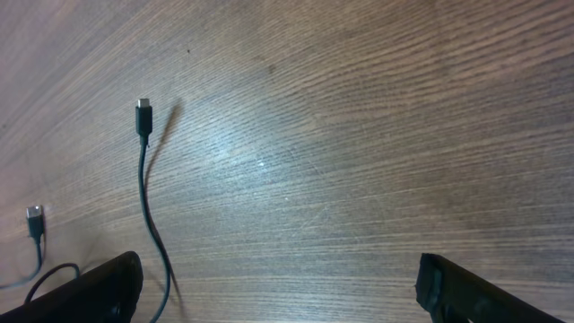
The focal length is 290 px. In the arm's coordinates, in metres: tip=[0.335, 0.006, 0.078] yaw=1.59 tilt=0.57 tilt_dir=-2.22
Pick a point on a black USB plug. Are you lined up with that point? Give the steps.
Black USB plug: at (144, 117)
Where the gripper would land: (352, 207)
Gap right in the image: about -0.175 m
Gap up in the image: about 0.059 m
Image right, in the arm's axes = (cos(yaw), sin(yaw)) = (cos(1.59), sin(1.59)) = (-0.019, 1.000)
Image up, in the arm's axes = (-sin(yaw), cos(yaw)) = (-1.000, -0.019)
Move = gap right * image right + gap up * image up = -0.175 * (-0.019, 1.000) + 0.059 * (-1.000, -0.019) = (-0.056, -0.176) m
Goal = tip + move = (0.335, 0.006) + (-0.056, -0.176) = (0.279, -0.170) m
Distance to move = sqrt((-0.056)^2 + (-0.176)^2) = 0.185 m
Lined up (within 0.02 m)? 0.185 >= 0.02, so no
